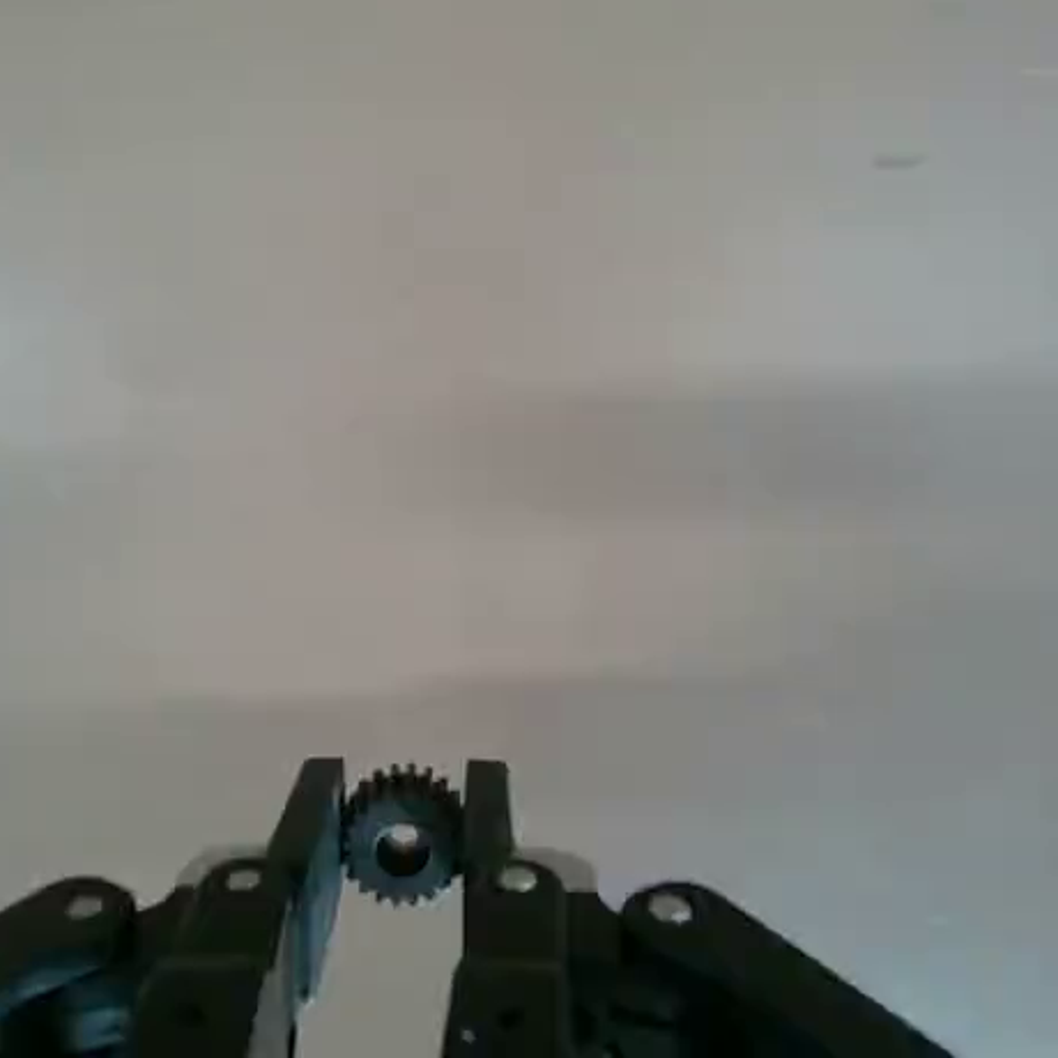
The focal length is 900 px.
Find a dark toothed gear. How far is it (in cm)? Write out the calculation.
Pixel: (401, 815)
Endpoints: (402, 769), (402, 902)
Size in the image = 902 - 769 = 133 px
Actual size ~ 2.1 cm
Distance from the camera = focal length * actual size / size in the image = 900 * 2.1 / 133 = 14.2 cm
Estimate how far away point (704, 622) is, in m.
0.22
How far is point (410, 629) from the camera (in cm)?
22.0
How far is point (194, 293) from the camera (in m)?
0.21
